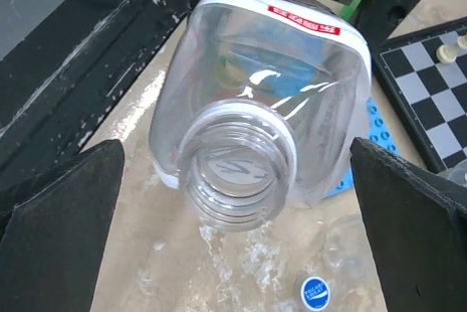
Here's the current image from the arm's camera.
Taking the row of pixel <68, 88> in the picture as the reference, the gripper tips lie below it.
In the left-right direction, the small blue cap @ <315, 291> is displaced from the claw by 7 cm right.
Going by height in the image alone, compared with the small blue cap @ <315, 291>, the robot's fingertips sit higher.
